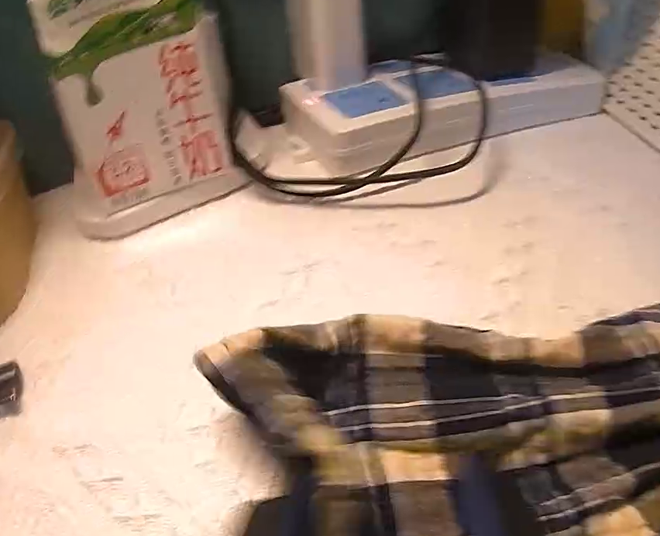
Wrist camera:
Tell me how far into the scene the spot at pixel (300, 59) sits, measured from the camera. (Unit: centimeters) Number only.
23.6
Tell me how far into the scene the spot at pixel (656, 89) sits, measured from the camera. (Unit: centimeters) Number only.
20.9
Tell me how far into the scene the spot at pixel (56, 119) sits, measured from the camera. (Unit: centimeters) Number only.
22.5
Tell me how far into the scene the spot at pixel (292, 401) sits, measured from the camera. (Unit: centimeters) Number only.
11.9
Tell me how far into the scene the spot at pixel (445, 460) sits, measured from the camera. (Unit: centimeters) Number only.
10.7
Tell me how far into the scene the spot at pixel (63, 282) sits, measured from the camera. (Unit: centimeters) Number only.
18.8
